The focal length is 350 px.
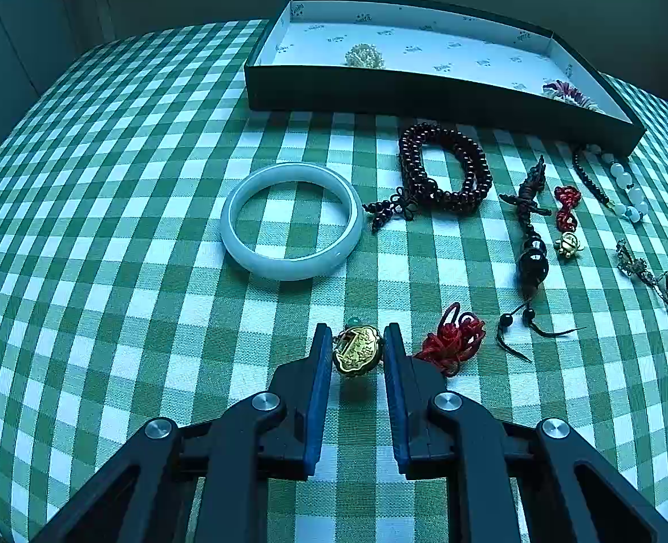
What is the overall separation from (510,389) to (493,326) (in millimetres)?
30

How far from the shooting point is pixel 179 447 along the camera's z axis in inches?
2.65

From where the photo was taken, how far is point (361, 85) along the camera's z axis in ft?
0.65

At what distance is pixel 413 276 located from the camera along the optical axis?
0.16 meters

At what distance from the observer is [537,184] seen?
179mm

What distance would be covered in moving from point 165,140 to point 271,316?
0.15 m

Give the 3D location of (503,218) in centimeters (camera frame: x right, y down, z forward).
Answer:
(9.4, -2.9, 17.6)

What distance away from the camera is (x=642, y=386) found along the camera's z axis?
0.12 m

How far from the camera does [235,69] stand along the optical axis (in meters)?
0.26

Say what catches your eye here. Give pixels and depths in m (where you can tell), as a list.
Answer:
- dark gourd pendant (531, 245): 0.154 m
- dark tray (415, 99): 0.206 m
- pink-white bracelet (566, 93)
- dark red bead mala (444, 168): 0.195 m
- white jade bangle (291, 220)
- red-cord gold charm (566, 221)

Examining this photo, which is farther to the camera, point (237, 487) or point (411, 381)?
point (411, 381)

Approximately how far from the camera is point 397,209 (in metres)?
0.18

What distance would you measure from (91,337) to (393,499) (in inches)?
5.79

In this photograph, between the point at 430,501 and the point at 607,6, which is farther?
the point at 607,6

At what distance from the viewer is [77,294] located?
0.15 metres

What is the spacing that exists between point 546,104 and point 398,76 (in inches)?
4.35

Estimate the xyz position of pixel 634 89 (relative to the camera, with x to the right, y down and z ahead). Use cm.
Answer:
(44.5, -26.7, 32.3)
